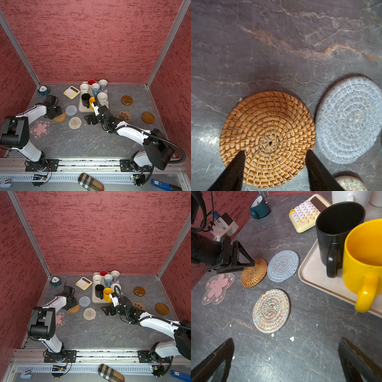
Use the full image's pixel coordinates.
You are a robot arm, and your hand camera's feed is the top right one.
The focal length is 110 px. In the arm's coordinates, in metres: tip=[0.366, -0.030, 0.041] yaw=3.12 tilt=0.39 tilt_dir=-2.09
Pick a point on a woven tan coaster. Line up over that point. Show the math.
Woven tan coaster: pixel (267, 139)
Where the gripper would land: (269, 139)
Error right in the image ≈ -0.002 m
Error up in the image ≈ 0.001 m
Image right, in the arm's axes = (cos(yaw), sin(yaw)) = (cos(3.12), sin(3.12)) = (-1.000, 0.022)
Image up, in the arm's axes = (-sin(yaw), cos(yaw)) = (-0.022, -1.000)
Move = error right · image right + error up · image up = -0.002 · (-1.000, 0.022) + 0.001 · (-0.022, -1.000) = (0.002, -0.001) m
Target = tip + move = (0.366, -0.030) + (0.002, -0.001) = (0.368, -0.031) m
Distance to move = √(0.002² + (-0.001)²) = 0.002 m
Lined up to begin with (within 0.02 m)? 0.002 < 0.02, so yes
